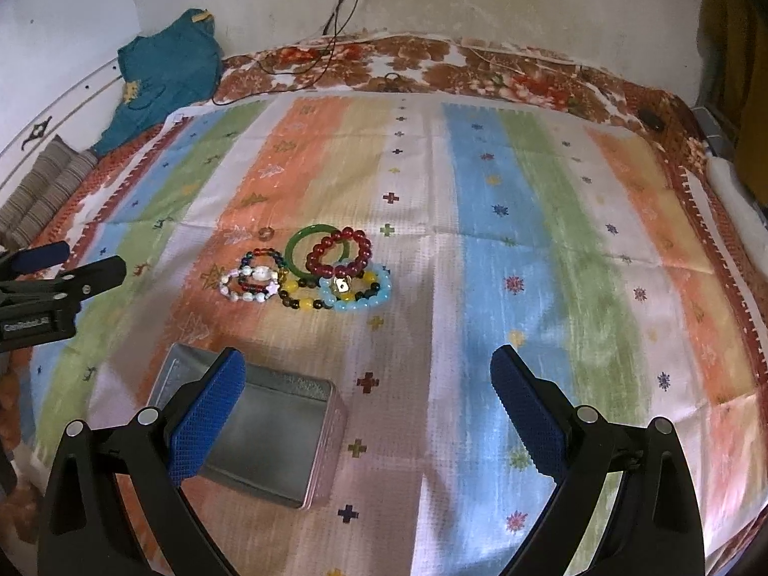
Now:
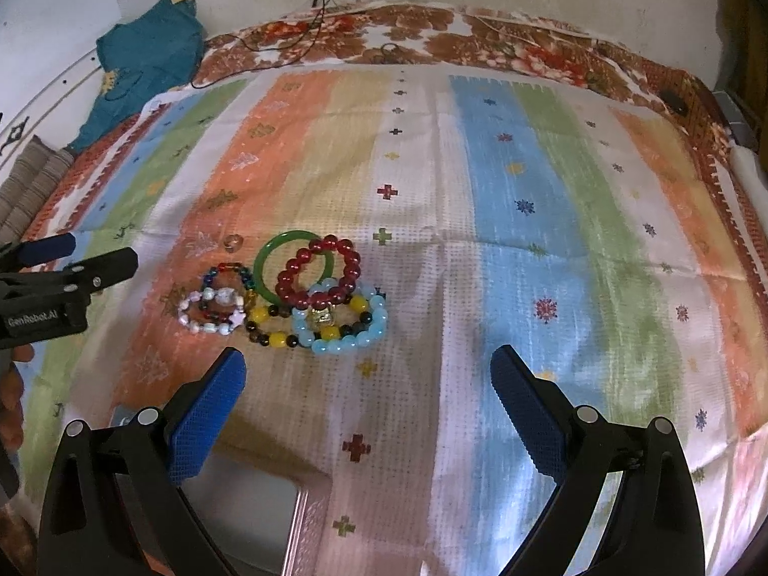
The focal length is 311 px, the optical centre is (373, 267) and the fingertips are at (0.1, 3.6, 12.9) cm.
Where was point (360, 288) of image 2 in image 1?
[370, 266]
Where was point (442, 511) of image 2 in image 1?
[436, 428]
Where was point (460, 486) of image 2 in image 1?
[449, 410]
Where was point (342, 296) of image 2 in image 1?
[358, 270]
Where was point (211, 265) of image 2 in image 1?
[247, 250]
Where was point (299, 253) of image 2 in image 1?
[323, 240]
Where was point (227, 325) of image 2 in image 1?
[263, 294]
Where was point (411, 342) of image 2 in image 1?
[409, 303]
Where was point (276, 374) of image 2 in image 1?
[303, 328]
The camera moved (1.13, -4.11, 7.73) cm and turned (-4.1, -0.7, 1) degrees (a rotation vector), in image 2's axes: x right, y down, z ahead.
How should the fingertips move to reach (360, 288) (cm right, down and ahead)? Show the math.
Match in image 1: (370, 266)
Lens distortion: small
Corrected for the turn = (370, 266) rotated by (4.1, 0.7, -1) degrees = (374, 244)
Disparity in y = 244 - 288 = -44 px
Pixels from centre = 244 - 267 = -23 px
Depth = (focal length · move down - pixels from centre · move ahead) / disparity = (311 · (-4.11) - (-23) · 7.73) / (-44) = (-1278.21 - (-177.79)) / (-44) = -1100.42 / (-44) = 25.0 cm
Right of the camera = (x - centre x) · depth / focal length = (360 - 373) · 25.0 / 311 = -1.0 cm
Down from the camera = (y - centre y) · depth / focal length = (288 - 267) · 25.0 / 311 = 1.7 cm
Offset = (right, down, depth) - fingertips = (-1.0, 1.7, 25.0) - (0.1, 3.6, 12.9) = (-1.1, -1.9, 12.1) cm
Is that point where the fingertips would close? no
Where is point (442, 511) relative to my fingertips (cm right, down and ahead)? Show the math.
Match in image 1: (436, 428)
Lens distortion: too large to triangulate
Depth ≈ 14.4 cm
Right of the camera ≈ 4.3 cm
Down from the camera ≈ 15.1 cm
Offset = (right, down, depth) - fingertips = (4.3, 15.1, 14.4) - (0.1, 3.6, 12.9) = (4.2, 11.5, 1.5) cm
Is that point where the fingertips would close? no
